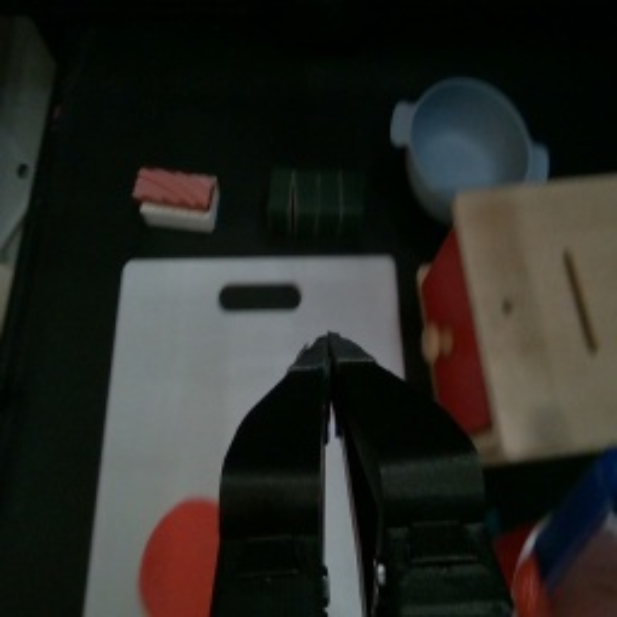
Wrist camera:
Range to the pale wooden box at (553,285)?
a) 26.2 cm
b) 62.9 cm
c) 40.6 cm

a

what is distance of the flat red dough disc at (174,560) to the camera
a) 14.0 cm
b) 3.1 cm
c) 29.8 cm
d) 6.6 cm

c

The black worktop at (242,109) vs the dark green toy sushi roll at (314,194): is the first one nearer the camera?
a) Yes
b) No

b

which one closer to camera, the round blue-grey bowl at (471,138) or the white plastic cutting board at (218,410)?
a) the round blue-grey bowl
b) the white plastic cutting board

b

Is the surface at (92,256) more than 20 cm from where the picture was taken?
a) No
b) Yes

b

